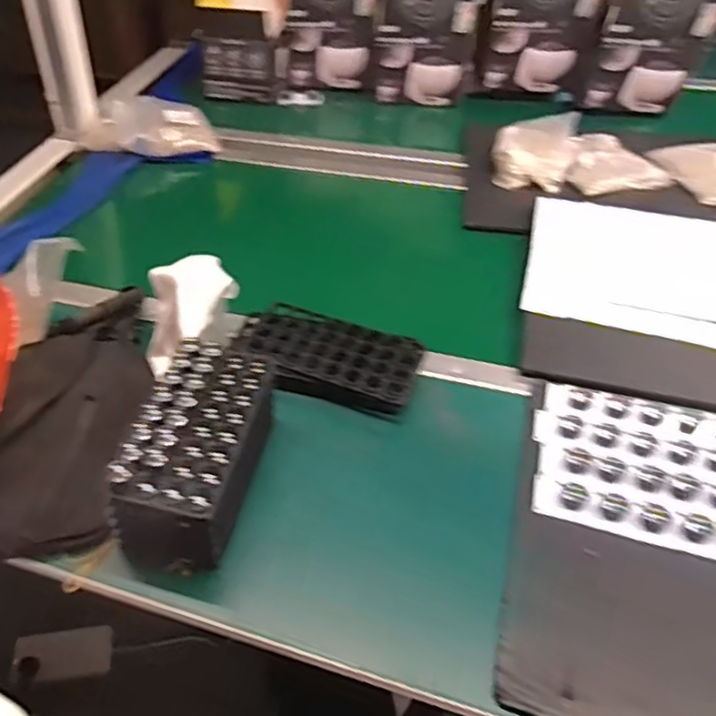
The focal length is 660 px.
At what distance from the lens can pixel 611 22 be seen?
47.13 inches

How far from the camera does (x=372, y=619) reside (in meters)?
0.793

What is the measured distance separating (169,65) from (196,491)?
1244mm

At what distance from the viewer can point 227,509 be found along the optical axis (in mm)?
567

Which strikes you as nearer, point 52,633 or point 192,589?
point 192,589

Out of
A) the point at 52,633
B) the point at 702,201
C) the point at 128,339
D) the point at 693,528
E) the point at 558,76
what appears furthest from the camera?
the point at 558,76

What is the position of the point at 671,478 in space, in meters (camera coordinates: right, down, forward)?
(0.282, 0.111, 0.668)

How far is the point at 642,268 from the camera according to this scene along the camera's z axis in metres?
0.921

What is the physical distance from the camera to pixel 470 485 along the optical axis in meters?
0.785

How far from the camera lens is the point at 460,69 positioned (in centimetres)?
128.5

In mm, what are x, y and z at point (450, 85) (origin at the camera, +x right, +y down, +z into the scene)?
(166, -520, 1295)

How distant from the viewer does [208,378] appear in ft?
2.044

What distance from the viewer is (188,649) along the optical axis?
48.01 inches

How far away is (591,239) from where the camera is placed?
0.951 meters

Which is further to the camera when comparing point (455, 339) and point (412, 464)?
point (455, 339)

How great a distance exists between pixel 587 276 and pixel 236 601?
60.5 cm

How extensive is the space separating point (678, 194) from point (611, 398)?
46.7cm

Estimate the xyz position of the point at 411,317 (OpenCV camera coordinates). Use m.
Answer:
(0.104, -0.088, 1.452)

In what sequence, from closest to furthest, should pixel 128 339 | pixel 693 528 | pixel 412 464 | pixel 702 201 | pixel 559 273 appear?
pixel 693 528, pixel 128 339, pixel 412 464, pixel 559 273, pixel 702 201

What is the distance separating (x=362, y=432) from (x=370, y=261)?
2.287ft

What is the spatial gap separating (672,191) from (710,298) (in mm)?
256

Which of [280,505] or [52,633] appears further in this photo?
[52,633]

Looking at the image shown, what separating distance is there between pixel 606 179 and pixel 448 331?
0.438 m
